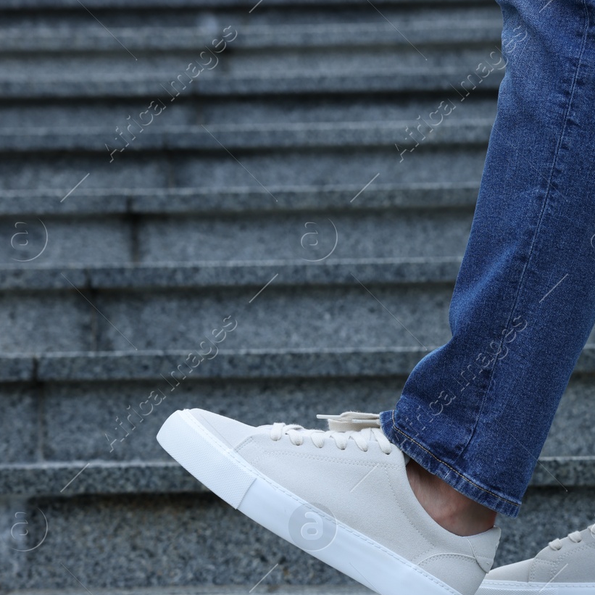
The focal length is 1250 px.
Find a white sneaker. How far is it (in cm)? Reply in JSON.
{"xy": [338, 505], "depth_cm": 94.1}
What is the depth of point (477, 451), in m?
0.924
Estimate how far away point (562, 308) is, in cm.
91.5
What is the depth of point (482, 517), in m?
0.953
